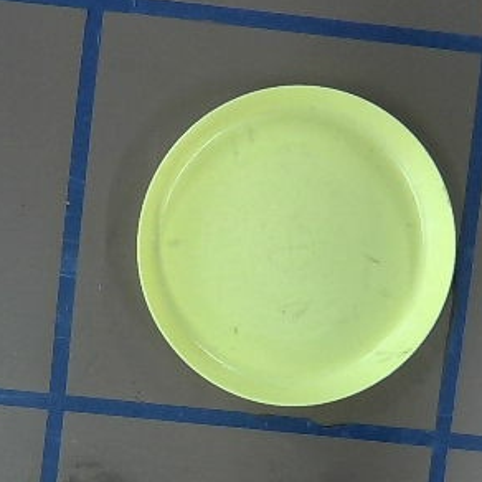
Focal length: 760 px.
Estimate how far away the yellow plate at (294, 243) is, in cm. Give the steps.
Physical size ≈ 18.6 cm
Edge pixels: (296, 86), (296, 406)
Apparent size = 406 - 86 = 320 px
Distance = focal length × physical size / apparent size = 760 × 18.6 / 320 = 44.2 cm
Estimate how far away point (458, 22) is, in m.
0.45
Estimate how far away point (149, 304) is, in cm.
44.3
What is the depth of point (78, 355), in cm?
46.1
